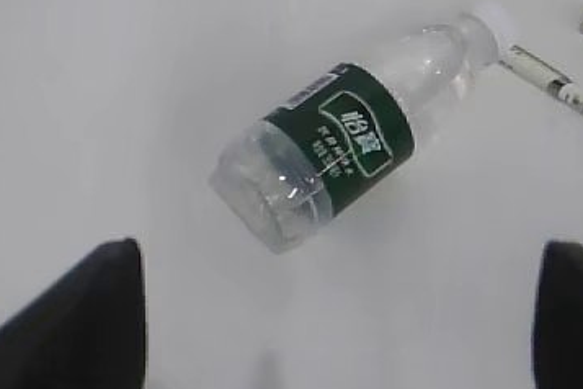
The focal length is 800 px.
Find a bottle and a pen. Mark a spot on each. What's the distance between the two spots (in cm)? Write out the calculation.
Bottle: pixel (342, 136), depth ~ 36.7 cm
Pen: pixel (534, 71), depth ~ 45.1 cm
Gap in the image plane ~ 11.5 cm
Depth gap = 45.1 - 36.7 = 8.4 cm
Total distance = sqrt(gap in the image plane**2 + depth gap**2) = sqrt(11.5**2 + 8.4**2) = 14.2 cm
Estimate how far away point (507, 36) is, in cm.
44.1
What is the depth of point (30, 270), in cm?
39.0
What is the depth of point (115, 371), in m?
0.106
